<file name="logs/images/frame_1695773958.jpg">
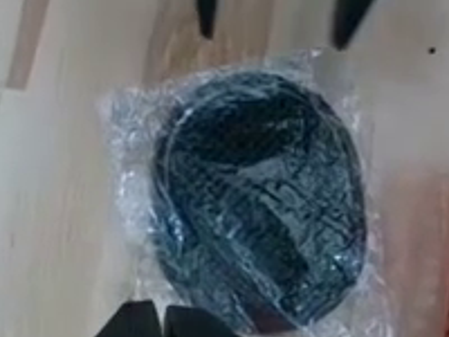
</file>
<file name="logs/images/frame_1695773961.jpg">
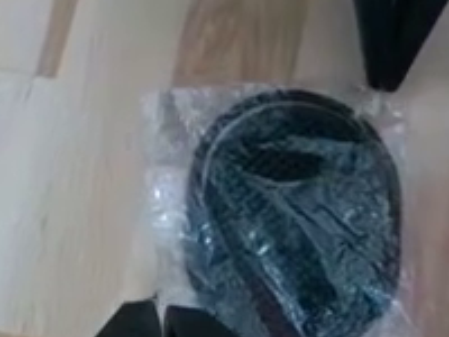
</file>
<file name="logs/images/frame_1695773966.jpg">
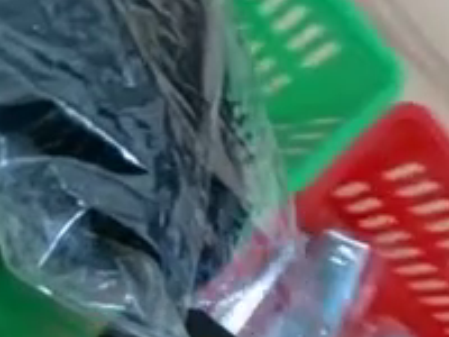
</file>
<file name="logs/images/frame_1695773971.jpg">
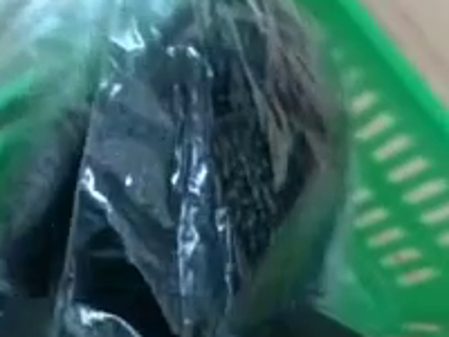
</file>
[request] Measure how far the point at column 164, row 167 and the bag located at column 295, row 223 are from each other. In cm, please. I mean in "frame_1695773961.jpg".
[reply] Best guess: 5.2 cm.
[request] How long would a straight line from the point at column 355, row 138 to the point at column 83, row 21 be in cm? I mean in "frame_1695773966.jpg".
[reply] Estimated: 12.3 cm.
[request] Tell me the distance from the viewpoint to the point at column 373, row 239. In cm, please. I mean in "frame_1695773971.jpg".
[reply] It's about 22.6 cm away.
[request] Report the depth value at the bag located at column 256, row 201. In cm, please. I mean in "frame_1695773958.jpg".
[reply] Roughly 26.3 cm from the viewpoint.
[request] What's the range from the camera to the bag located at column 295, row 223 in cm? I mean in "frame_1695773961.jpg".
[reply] Depth: 26.3 cm.
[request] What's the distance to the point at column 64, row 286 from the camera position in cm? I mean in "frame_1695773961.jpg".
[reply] Looks like 25.5 cm.
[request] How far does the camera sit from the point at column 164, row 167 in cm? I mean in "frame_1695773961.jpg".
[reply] Maybe 27.4 cm.
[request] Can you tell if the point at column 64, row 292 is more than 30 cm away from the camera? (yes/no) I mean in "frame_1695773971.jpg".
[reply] no
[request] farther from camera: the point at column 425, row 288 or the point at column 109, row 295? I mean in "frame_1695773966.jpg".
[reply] The point at column 425, row 288, by depth.
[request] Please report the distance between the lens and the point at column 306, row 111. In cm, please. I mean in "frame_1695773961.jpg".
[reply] Roughly 27.7 cm.
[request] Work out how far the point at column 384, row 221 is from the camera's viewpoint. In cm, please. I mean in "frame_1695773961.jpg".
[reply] Maybe 26.9 cm.
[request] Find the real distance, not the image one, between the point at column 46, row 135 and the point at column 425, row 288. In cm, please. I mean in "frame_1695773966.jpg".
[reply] About 19.5 cm.
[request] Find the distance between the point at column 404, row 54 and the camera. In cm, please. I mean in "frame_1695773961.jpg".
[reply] I'd say 28.0 cm.
